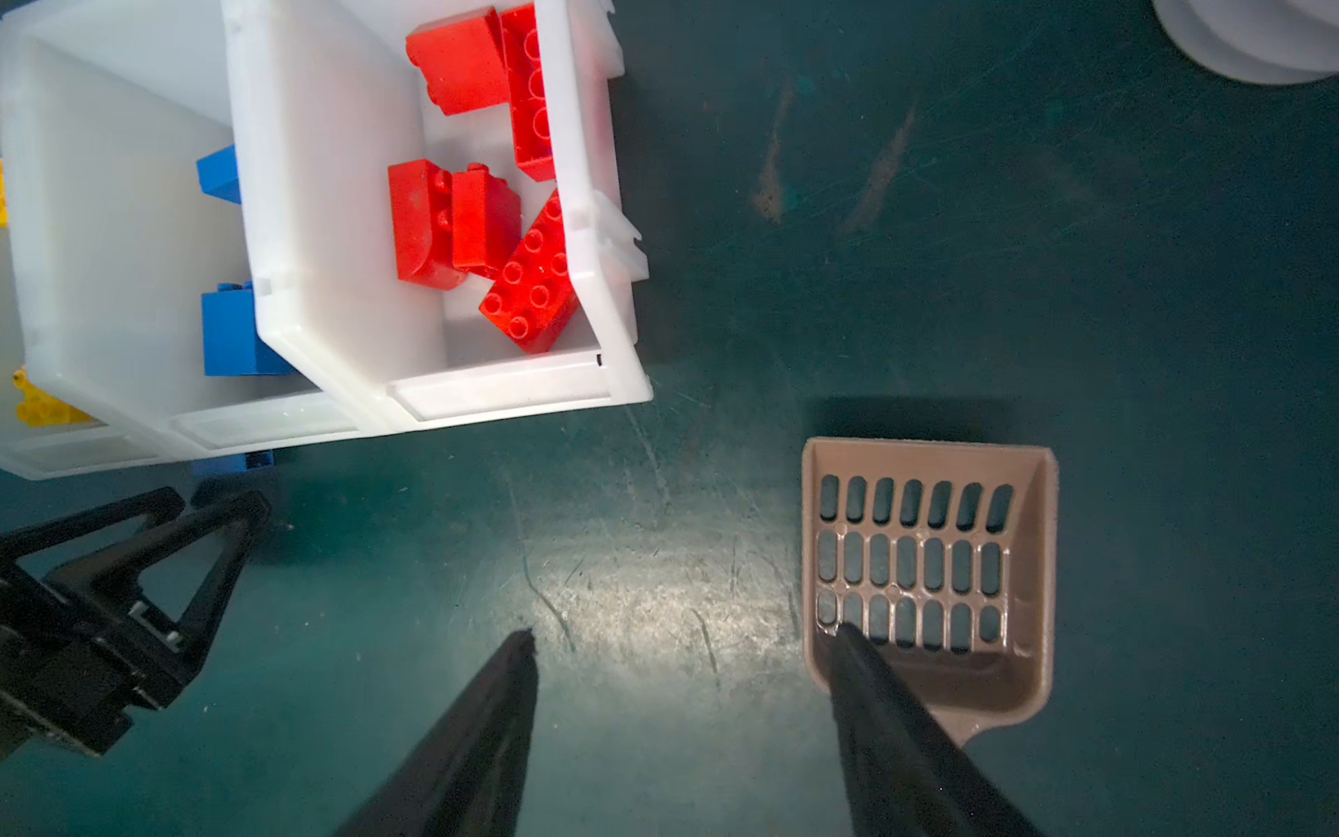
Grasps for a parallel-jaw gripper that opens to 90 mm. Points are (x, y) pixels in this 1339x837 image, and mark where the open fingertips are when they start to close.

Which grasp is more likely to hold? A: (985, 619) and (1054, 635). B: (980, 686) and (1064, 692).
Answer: A

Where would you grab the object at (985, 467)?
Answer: [[750, 477], [928, 591]]

